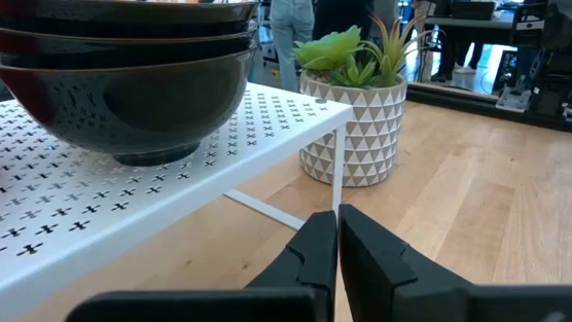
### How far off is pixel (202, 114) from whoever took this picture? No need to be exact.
Somewhere near 16 centimeters.

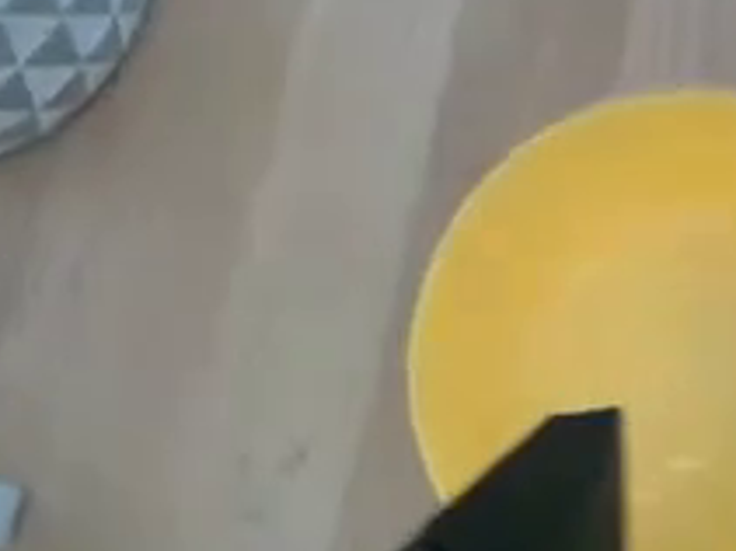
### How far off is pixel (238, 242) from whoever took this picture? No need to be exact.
Somewhere near 33 centimeters.

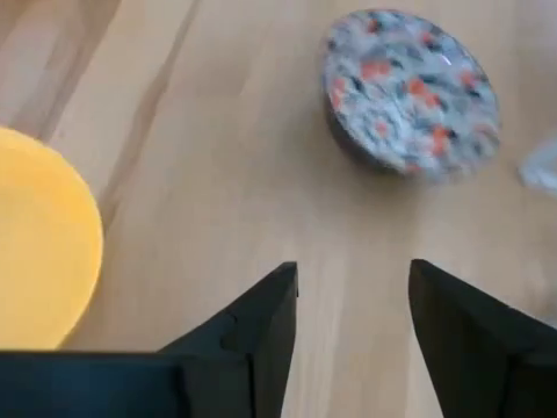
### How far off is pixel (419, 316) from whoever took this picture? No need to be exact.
Somewhere near 9 centimeters.

